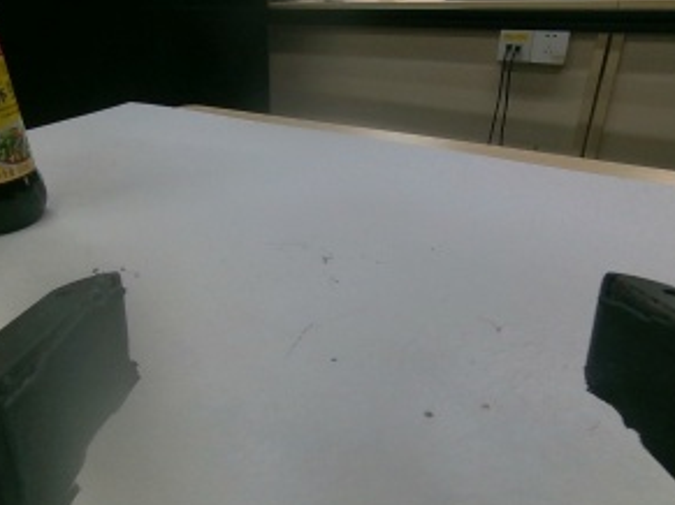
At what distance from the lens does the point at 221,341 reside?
224mm

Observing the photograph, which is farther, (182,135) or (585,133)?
(585,133)

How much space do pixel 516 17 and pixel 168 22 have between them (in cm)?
90.4

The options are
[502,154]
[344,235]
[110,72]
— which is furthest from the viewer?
[110,72]

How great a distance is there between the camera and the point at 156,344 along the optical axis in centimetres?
22.2

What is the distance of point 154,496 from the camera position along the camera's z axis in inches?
6.11

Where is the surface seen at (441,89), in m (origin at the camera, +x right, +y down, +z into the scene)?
(0.307, -0.485, 1.520)

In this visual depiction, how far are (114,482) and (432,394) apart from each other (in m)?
0.12

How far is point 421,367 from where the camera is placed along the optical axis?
0.21 meters

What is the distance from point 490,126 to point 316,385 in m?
1.45

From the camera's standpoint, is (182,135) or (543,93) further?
(543,93)

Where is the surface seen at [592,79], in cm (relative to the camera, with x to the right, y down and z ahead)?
(66.7, -45.4, 136.2)

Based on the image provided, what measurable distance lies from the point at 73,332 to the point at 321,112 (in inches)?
67.76

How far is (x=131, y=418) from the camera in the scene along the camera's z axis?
18.4cm

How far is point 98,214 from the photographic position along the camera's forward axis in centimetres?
34.8

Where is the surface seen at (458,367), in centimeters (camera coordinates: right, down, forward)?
(4.9, 4.7, 20.9)

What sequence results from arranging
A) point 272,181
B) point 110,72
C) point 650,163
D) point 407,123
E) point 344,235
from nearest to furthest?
point 344,235
point 272,181
point 110,72
point 650,163
point 407,123

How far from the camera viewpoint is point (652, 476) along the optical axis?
0.16 meters

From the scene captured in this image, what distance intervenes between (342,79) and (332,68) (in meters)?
0.05

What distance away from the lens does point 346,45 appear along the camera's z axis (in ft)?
5.20

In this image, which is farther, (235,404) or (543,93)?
(543,93)

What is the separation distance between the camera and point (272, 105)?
1.79 meters

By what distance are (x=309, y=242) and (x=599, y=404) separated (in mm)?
175
